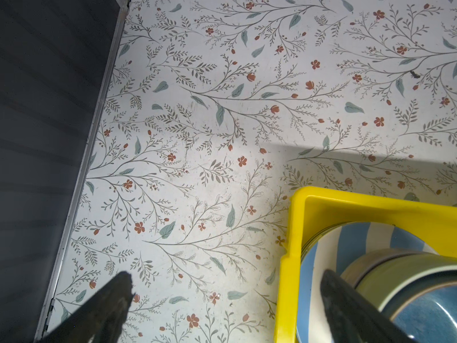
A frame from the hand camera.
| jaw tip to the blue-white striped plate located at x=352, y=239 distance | 23.7 cm. |
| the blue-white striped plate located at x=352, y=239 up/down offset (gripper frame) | 10.2 cm down. |
